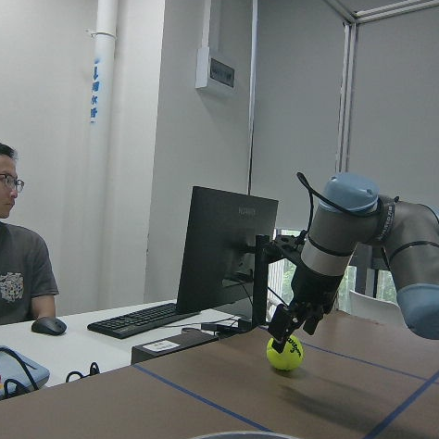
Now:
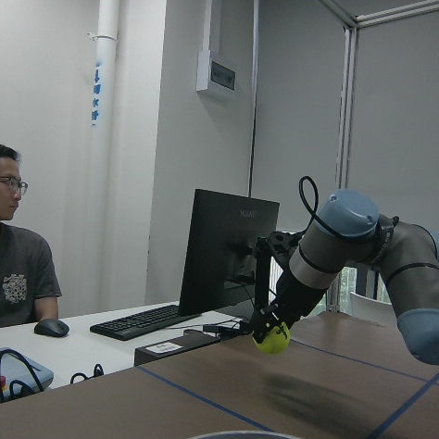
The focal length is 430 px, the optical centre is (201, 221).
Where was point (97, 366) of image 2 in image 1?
[93, 364]
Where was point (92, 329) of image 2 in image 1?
[89, 327]
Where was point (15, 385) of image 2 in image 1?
[9, 384]
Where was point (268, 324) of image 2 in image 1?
moved
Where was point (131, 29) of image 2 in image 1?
[129, 26]
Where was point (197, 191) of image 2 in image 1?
[195, 188]
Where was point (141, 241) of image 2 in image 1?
[139, 239]
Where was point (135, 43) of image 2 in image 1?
[134, 41]
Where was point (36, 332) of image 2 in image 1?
[33, 330]
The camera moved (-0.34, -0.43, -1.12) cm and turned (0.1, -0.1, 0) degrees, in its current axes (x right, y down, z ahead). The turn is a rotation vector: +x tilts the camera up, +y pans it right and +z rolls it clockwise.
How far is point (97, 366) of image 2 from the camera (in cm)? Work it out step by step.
In image 1: (93, 364)
Lens distortion: small
Corrected for the turn = (93, 364) rotated by (-0.1, 0.1, 0) degrees = (94, 365)
Parallax in x = 94 − 97 = -3 px, too small to triangulate
Depth by eye ≈ 83.3 cm
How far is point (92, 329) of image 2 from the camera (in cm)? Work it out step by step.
In image 1: (89, 327)
Lens distortion: small
Corrected for the turn = (89, 327) rotated by (-0.1, 0.1, 0) degrees = (90, 328)
Parallax in x = 90 − 92 = -2 px, too small to triangulate
Depth by eye ≈ 131.7 cm
